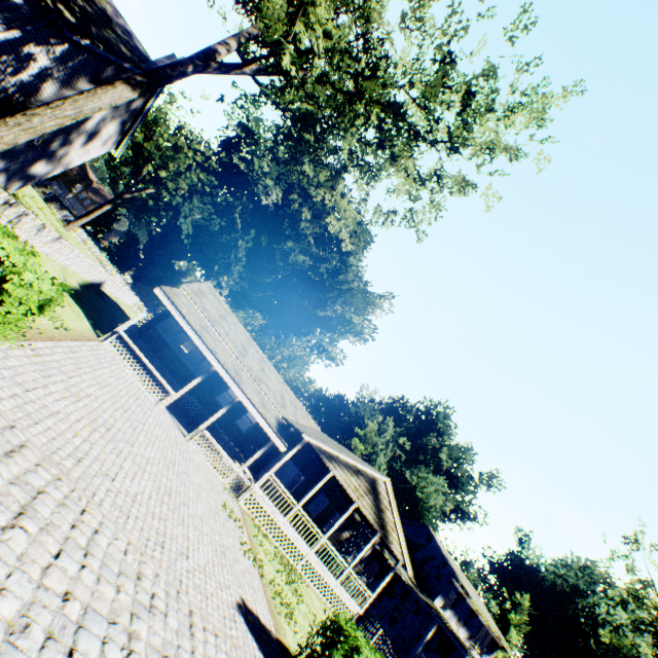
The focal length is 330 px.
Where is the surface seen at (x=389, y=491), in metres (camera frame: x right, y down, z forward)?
(3.49, 9.46, 19.09)

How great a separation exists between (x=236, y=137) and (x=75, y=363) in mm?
39614

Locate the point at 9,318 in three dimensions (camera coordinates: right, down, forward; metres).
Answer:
(-5.53, -0.19, 5.70)

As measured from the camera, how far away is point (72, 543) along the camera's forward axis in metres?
4.70

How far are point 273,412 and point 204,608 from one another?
13903 mm

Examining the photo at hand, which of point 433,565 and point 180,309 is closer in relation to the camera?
point 180,309

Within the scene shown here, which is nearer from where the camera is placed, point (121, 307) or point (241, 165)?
point (121, 307)

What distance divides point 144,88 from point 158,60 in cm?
1270

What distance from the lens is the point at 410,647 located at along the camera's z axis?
94.0 ft

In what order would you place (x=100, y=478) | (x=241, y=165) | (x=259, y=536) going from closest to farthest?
(x=100, y=478) → (x=259, y=536) → (x=241, y=165)

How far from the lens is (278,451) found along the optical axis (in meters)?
21.1

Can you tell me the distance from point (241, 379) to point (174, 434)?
4292mm

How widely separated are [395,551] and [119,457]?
1791cm

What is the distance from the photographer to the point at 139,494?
771 cm

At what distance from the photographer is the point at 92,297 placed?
67.9 feet

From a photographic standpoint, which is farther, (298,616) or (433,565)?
(433,565)

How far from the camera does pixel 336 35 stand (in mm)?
9062

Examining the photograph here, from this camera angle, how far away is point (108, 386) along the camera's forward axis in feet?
37.0

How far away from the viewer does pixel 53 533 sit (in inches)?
178

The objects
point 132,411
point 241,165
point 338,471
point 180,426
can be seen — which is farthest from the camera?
point 241,165

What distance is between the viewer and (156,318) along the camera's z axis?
1970 cm

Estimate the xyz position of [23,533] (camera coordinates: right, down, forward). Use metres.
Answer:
(-3.78, 2.52, 4.07)

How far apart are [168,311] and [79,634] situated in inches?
714
